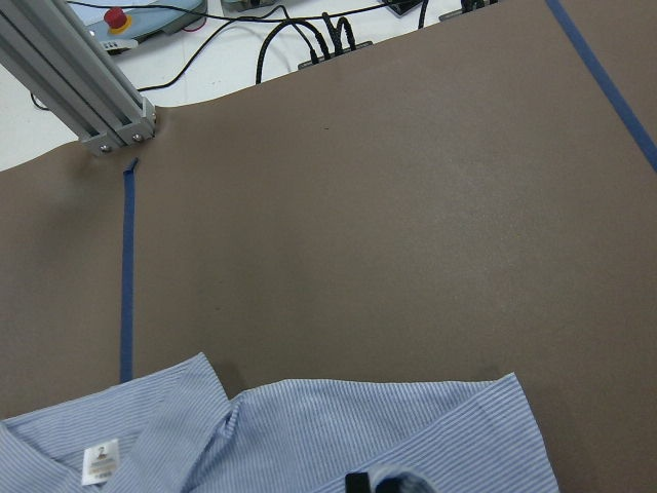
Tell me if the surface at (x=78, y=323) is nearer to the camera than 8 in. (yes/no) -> no
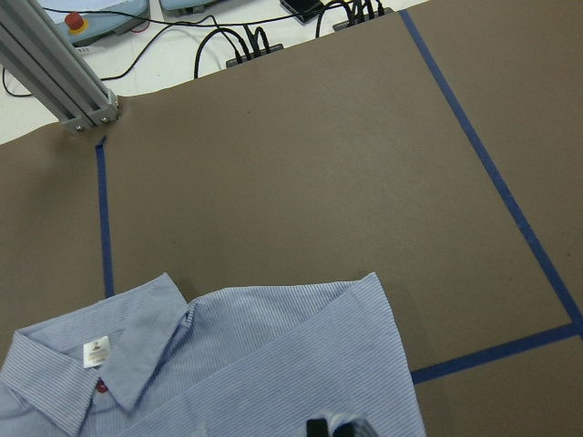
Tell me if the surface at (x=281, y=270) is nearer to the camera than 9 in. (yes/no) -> no
